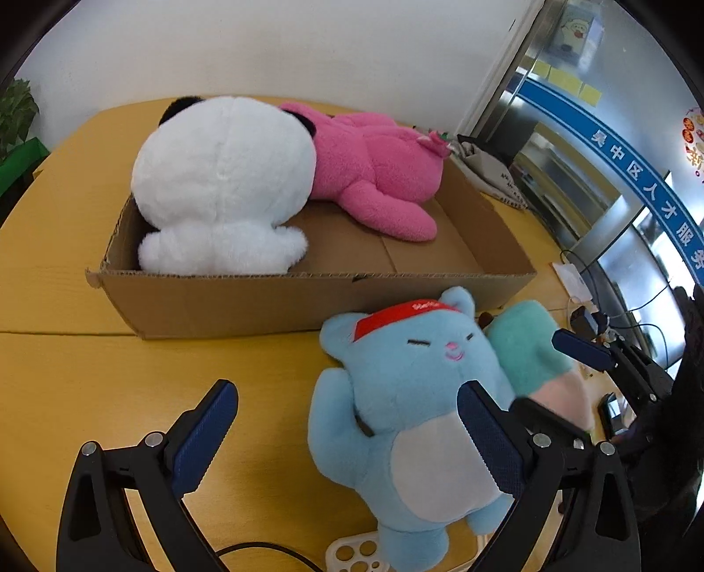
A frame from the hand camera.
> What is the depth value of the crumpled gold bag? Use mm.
Not in view
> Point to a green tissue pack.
No green tissue pack in this image
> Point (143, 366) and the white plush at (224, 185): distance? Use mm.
158
